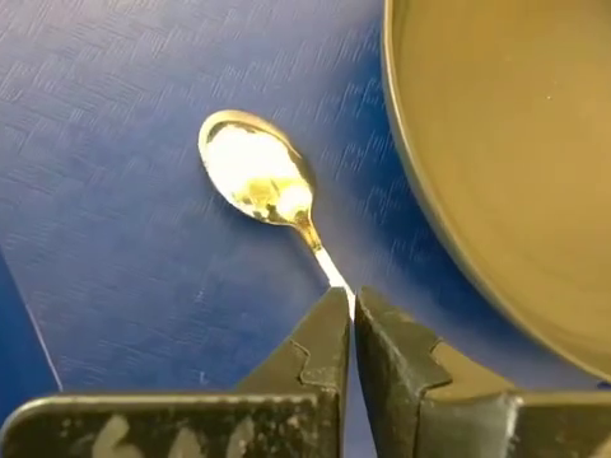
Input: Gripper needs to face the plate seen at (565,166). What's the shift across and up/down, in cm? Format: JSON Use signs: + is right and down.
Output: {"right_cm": 10.8, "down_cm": -1.9}
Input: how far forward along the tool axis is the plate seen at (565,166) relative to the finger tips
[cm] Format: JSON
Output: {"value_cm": 9.6}
